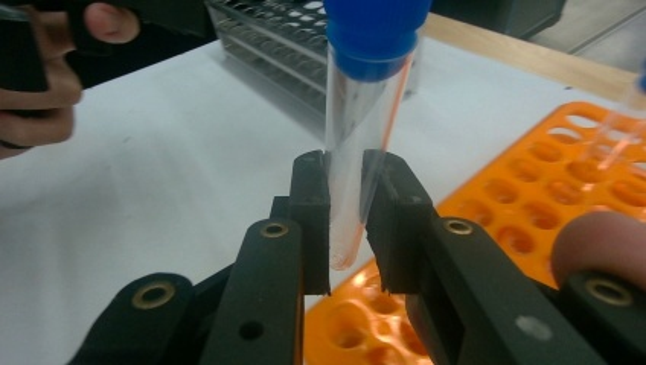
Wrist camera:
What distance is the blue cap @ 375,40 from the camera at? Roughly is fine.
56 millimetres.
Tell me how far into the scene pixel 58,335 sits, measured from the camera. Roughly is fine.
204 millimetres.
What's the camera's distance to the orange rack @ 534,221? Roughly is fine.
168 millimetres.
